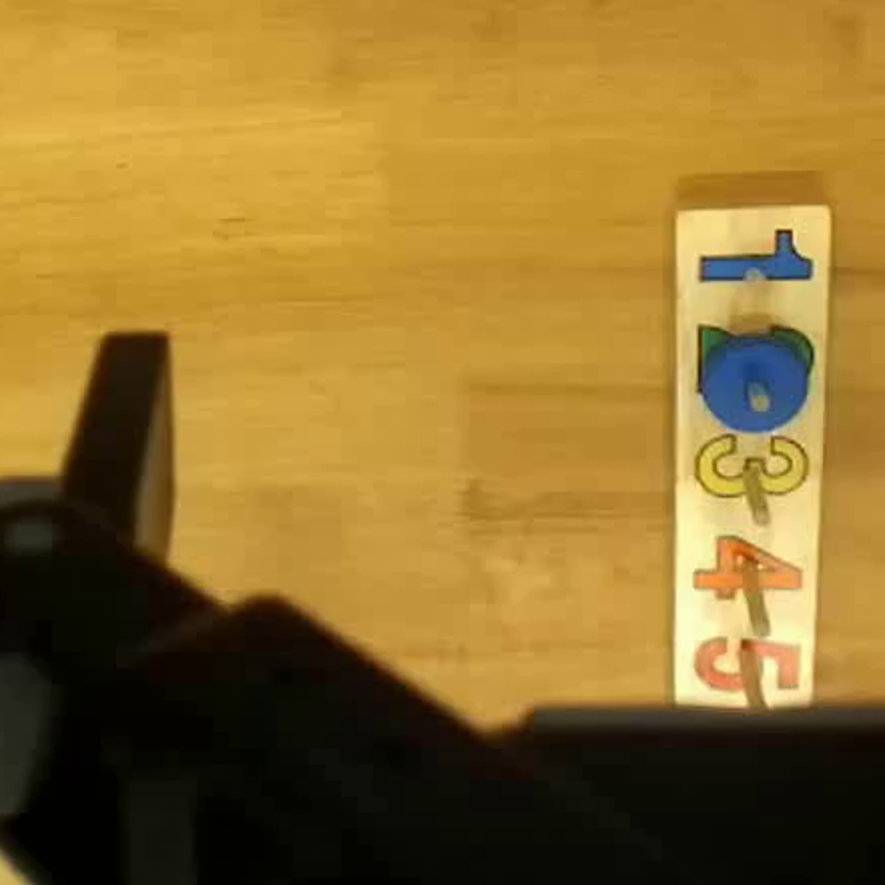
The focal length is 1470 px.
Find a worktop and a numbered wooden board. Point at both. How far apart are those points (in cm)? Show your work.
Worktop: pixel (227, 99), depth: about 55.0 cm
Numbered wooden board: pixel (719, 518), depth: about 57.3 cm
Gap in the image plane: about 24.9 cm
Depth gap = 57.3 - 55.0 = 2.3 cm
Distance = sqrt(gap in the image plane^2 + depth gap^2) = sqrt(24.9^2 + 2.3^2) = 25.0 cm
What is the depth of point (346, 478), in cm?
59.9
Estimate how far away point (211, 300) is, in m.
0.580
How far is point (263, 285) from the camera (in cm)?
57.5
